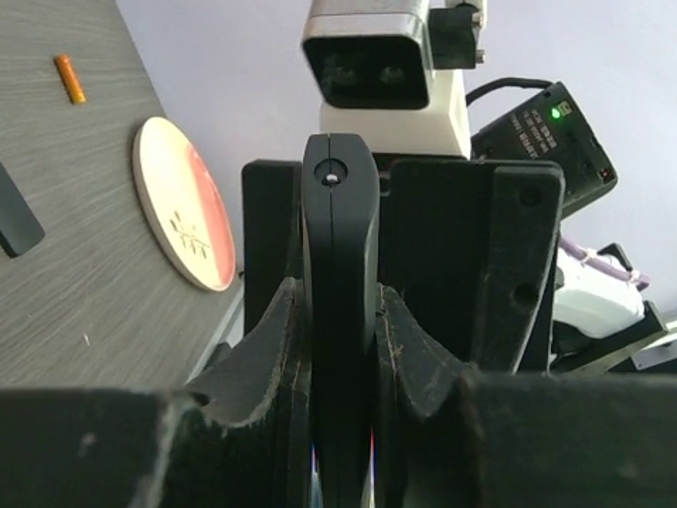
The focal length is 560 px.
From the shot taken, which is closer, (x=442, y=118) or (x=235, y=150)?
(x=442, y=118)

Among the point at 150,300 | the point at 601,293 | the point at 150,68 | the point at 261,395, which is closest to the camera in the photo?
the point at 261,395

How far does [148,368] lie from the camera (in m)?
0.464

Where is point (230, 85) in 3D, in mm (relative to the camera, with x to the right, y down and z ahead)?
(-142, -222, 725)

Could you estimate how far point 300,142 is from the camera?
0.749m

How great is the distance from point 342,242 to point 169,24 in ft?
2.333

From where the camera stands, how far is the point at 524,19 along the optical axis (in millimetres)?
690

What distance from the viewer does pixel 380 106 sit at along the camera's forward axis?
196 millimetres

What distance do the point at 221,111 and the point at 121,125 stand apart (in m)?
0.192

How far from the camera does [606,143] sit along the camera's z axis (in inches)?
29.00

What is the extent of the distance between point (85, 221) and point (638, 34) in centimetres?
68.5

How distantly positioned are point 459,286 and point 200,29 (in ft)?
2.062

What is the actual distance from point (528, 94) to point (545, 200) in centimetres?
60.4

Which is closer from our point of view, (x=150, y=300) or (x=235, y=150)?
(x=150, y=300)

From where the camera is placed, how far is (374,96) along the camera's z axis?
0.193 metres

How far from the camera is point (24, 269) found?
0.360 meters

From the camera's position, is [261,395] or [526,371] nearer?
[261,395]

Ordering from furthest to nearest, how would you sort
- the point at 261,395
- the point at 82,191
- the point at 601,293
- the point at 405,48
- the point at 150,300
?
the point at 150,300 > the point at 82,191 > the point at 601,293 > the point at 405,48 > the point at 261,395

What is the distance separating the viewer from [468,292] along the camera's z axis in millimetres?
196

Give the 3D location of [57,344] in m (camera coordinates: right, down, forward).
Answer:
(-0.182, 0.058, 0.367)

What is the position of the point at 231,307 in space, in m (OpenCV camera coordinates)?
(-0.132, 0.066, 0.695)

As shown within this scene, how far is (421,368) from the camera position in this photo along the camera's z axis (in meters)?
0.088

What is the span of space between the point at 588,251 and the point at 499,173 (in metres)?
0.301
